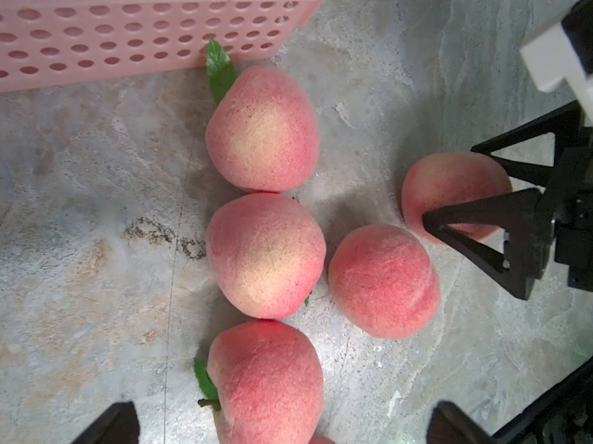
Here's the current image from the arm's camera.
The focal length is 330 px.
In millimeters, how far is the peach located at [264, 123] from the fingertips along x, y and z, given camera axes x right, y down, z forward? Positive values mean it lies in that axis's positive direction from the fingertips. [-9, -107, 93]
